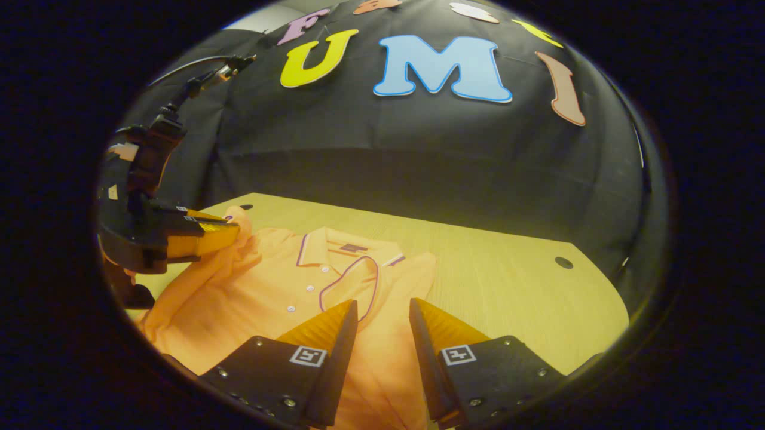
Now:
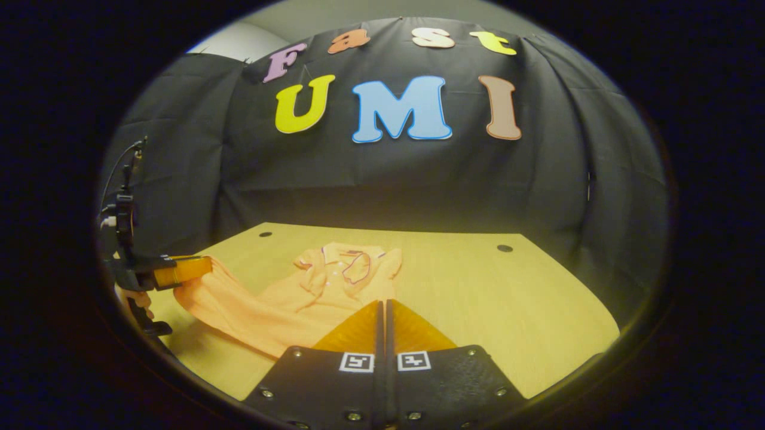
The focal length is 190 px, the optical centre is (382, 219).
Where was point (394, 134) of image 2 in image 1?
[432, 88]
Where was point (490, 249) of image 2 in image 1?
[545, 261]
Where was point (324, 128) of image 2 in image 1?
[337, 82]
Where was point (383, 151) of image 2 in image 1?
[415, 108]
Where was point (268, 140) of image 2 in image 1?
[271, 98]
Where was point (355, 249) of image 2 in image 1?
[356, 244]
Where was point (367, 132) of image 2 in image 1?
[394, 83]
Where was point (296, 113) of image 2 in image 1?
[306, 66]
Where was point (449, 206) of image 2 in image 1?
[498, 194]
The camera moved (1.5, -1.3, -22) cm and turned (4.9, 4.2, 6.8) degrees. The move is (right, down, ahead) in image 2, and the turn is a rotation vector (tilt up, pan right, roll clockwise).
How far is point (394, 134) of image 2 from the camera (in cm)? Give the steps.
In image 1: (432, 88)
Lens distortion: too large to triangulate
Estimated depth ≈ 63.0 cm
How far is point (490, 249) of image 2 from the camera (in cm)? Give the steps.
In image 1: (545, 261)
Lens distortion: too large to triangulate
Estimated depth ≈ 52.2 cm
